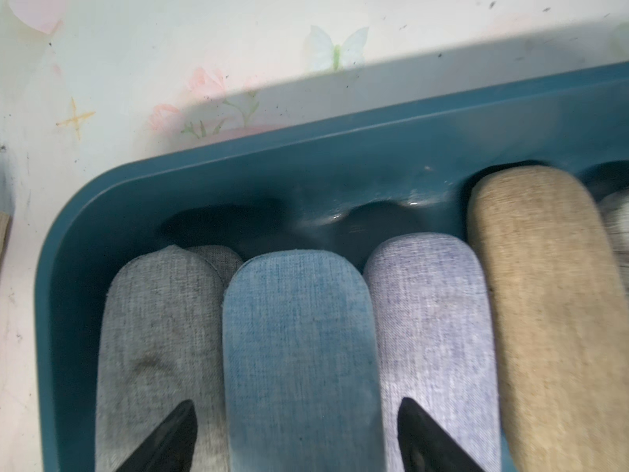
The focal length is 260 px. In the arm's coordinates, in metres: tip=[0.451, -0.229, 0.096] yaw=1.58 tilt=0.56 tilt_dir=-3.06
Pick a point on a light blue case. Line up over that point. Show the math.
Light blue case: at (295, 327)
Going straight down, the gripper lands at: (297, 400)
Error right in the picture ≈ -0.001 m
Error up in the picture ≈ 0.025 m
Picture right, in the arm's axes = (cos(yaw), sin(yaw)) = (cos(1.58), sin(1.58)) = (-0.009, 1.000)
Picture up, in the arm's axes = (-sin(yaw), cos(yaw)) = (-1.000, -0.009)
Move = error right * picture right + error up * picture up = -0.001 * (-0.009, 1.000) + 0.025 * (-1.000, -0.009) = (-0.025, -0.001) m
Target = tip + move = (0.451, -0.229) + (-0.025, -0.001) = (0.426, -0.230) m
Length of the move = sqrt((-0.025)^2 + (-0.001)^2) = 0.025 m
Lined up to begin with (within 0.02 m)? 0.025 >= 0.02, so no
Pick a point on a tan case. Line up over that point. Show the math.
Tan case: at (548, 306)
Going straight down, the gripper lands at: (297, 400)
Error right in the picture ≈ 0.118 m
Error up in the picture ≈ 0.028 m
Picture right, in the arm's axes = (cos(yaw), sin(yaw)) = (cos(1.58), sin(1.58)) = (-0.009, 1.000)
Picture up, in the arm's axes = (-sin(yaw), cos(yaw)) = (-1.000, -0.009)
Move = error right * picture right + error up * picture up = 0.118 * (-0.009, 1.000) + 0.028 * (-1.000, -0.009) = (-0.029, 0.118) m
Target = tip + move = (0.451, -0.229) + (-0.029, 0.118) = (0.422, -0.111) m
Length of the move = sqrt((-0.029)^2 + 0.118^2) = 0.122 m
Lined up to begin with (within 0.02 m)? 0.122 >= 0.02, so no
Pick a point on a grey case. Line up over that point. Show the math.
Grey case: at (160, 327)
Going straight down, the gripper lands at: (297, 400)
Error right in the picture ≈ -0.058 m
Error up in the picture ≈ 0.023 m
Picture right, in the arm's axes = (cos(yaw), sin(yaw)) = (cos(1.58), sin(1.58)) = (-0.009, 1.000)
Picture up, in the arm's axes = (-sin(yaw), cos(yaw)) = (-1.000, -0.009)
Move = error right * picture right + error up * picture up = -0.058 * (-0.009, 1.000) + 0.023 * (-1.000, -0.009) = (-0.022, -0.058) m
Target = tip + move = (0.451, -0.229) + (-0.022, -0.058) = (0.429, -0.287) m
Length of the move = sqrt((-0.022)^2 + (-0.058)^2) = 0.062 m
Lined up to begin with (within 0.02 m)? 0.062 >= 0.02, so no
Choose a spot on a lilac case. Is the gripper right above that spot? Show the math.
Lilac case: at (430, 319)
Going straight down, the gripper lands at: (297, 400)
Error right in the picture ≈ 0.061 m
Error up in the picture ≈ 0.022 m
Picture right, in the arm's axes = (cos(yaw), sin(yaw)) = (cos(1.58), sin(1.58)) = (-0.009, 1.000)
Picture up, in the arm's axes = (-sin(yaw), cos(yaw)) = (-1.000, -0.009)
Move = error right * picture right + error up * picture up = 0.061 * (-0.009, 1.000) + 0.022 * (-1.000, -0.009) = (-0.023, 0.061) m
Target = tip + move = (0.451, -0.229) + (-0.023, 0.061) = (0.428, -0.168) m
Length of the move = sqrt((-0.023)^2 + 0.061^2) = 0.065 m
Lined up (within 0.02 m)? 0.065 >= 0.02, so no
